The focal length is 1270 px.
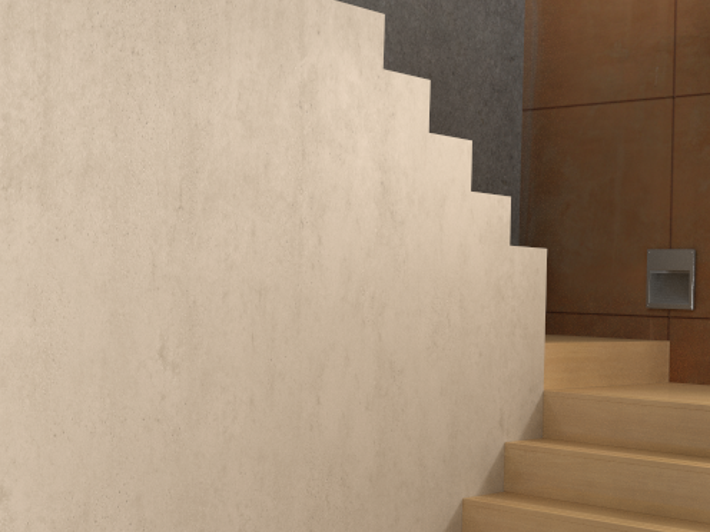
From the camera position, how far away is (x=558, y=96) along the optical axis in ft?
19.8

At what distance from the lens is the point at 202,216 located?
3544mm

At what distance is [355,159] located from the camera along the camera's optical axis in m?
4.03

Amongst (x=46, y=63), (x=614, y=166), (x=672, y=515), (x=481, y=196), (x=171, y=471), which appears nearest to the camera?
(x=46, y=63)

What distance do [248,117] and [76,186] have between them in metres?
0.65

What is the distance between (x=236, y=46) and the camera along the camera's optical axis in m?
3.64

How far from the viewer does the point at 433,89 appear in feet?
18.5

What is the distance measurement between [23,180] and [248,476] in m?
1.13

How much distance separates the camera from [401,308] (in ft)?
13.8

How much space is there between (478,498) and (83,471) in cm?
171

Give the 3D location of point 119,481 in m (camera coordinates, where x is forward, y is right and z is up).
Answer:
(3.33, -0.62, -0.57)

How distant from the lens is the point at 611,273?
582 centimetres

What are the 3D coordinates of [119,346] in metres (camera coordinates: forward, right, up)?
(3.33, -0.62, -0.21)

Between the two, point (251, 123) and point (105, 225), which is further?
point (251, 123)

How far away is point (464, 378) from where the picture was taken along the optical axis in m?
4.48

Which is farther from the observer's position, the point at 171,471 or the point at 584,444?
the point at 584,444

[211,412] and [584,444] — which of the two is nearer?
[211,412]

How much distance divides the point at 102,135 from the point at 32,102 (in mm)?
227

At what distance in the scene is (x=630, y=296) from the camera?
5.75 m

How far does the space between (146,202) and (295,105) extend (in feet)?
2.15

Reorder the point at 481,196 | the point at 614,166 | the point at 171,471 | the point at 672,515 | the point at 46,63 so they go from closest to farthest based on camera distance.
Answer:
the point at 46,63 → the point at 171,471 → the point at 672,515 → the point at 481,196 → the point at 614,166

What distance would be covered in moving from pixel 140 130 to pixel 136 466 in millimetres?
899

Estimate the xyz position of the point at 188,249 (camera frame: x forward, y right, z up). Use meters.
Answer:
(3.50, -0.46, 0.05)
